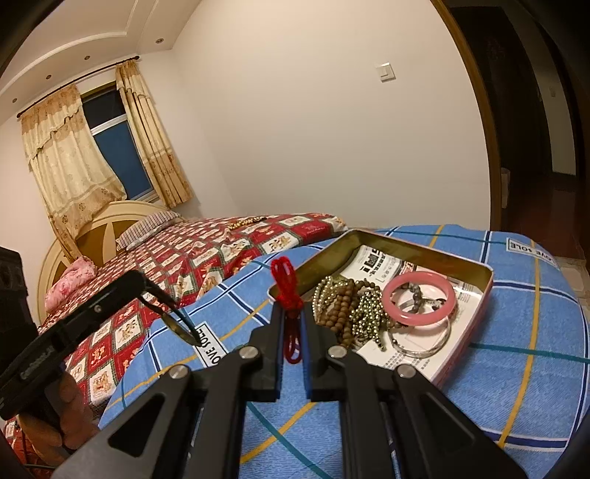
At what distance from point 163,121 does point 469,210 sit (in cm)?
269.9

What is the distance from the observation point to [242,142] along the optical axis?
70.96 inches

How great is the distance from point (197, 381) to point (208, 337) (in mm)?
239

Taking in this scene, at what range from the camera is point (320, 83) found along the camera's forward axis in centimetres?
107.0

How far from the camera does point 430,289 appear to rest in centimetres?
20.6

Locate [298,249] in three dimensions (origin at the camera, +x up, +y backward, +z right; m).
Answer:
(0.005, -0.391, 0.018)

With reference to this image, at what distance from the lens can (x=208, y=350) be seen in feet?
0.849

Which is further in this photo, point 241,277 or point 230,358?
point 241,277

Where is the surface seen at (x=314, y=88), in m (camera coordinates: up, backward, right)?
(1.001, -1.117, 0.160)

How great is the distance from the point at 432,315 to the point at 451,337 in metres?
0.031

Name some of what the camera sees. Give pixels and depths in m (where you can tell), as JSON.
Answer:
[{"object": "silver bangle", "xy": [420, 345]}, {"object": "open gold tin", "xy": [405, 245], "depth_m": 0.232}, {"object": "watch", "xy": [181, 326]}, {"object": "red knotted cord", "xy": [287, 291]}, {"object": "pink bangle", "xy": [420, 302]}]

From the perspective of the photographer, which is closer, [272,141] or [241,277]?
[241,277]

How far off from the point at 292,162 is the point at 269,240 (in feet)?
4.066

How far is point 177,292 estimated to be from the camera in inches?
16.93

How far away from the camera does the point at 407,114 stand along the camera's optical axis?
881 millimetres

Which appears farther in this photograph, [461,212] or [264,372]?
[461,212]

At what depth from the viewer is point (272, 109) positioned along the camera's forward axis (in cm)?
140.8

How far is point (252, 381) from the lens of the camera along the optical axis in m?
0.069
